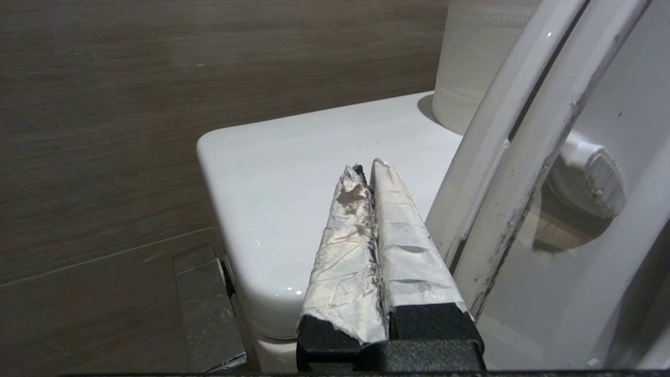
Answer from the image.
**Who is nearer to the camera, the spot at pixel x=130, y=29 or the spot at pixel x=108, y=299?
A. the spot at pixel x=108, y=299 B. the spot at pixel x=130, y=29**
B

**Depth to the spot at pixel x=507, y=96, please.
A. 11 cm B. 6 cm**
A

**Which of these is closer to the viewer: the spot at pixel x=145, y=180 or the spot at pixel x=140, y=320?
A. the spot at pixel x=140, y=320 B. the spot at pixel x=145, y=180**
B

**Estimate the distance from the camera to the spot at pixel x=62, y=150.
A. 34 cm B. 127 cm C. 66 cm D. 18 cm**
A

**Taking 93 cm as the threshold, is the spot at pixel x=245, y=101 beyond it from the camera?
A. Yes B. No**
B

